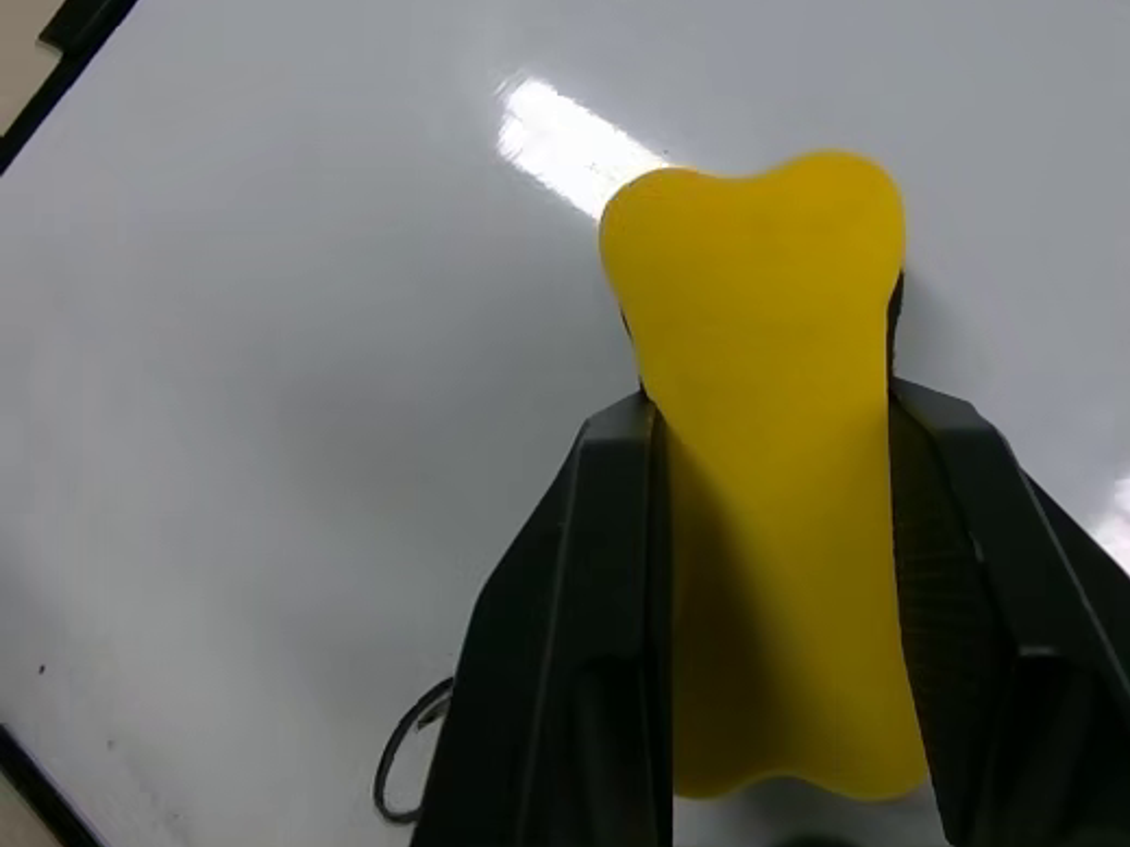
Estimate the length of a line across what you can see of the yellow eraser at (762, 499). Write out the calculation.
Real size: about 6.5 cm
Edges: (750, 178), (774, 776)
Size in pixels = sqrt((774 - 750)^2 + (776 - 178)^2) = 598 px
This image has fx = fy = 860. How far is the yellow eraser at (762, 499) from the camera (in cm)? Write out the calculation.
Distance = focal length * real size / size in pixels = 860 * 6.5 / 598 = 9.3 cm
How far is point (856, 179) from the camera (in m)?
0.098
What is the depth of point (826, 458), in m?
0.092
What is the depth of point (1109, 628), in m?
0.063
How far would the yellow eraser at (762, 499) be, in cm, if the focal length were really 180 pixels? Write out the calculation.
Distance = focal length * real size / size in pixels = 180 * 6.5 / 598 = 2.0 cm
